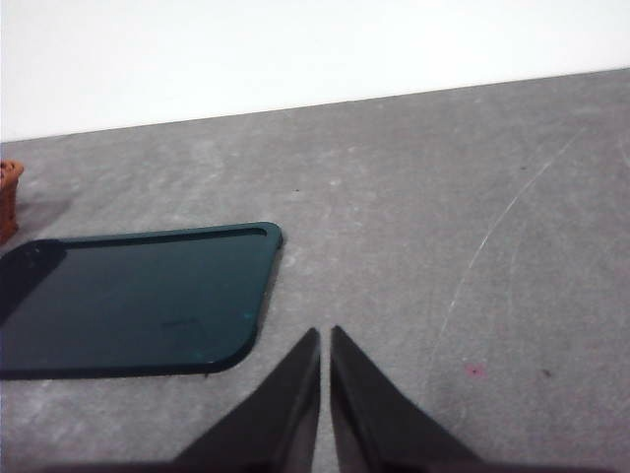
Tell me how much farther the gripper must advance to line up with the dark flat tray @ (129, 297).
20.1 cm

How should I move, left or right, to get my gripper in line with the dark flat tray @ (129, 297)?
left

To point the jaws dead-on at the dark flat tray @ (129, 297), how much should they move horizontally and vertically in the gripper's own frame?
15.0 cm left; 9.8 cm down

